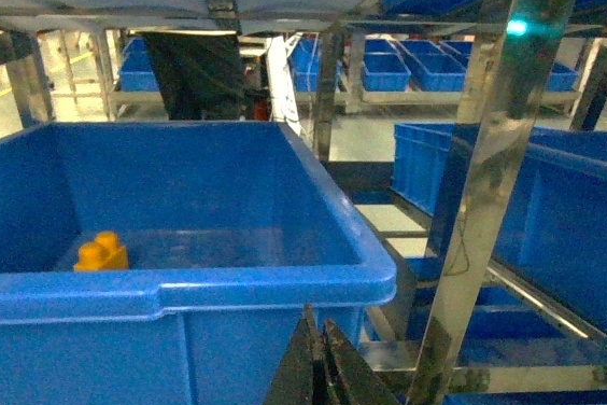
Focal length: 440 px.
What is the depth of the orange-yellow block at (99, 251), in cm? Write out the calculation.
Actual size ≈ 5.7 cm
Opposite edges: (79, 252), (126, 250)
Size in pixels = √((126 - 79)² + (252 - 250)²) = 47 px
Depth = focal length · actual size / size in pixels = 440 · 5.7 / 47 = 53.4 cm
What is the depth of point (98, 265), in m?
0.50
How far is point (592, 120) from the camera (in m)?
1.03
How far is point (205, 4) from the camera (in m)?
0.63
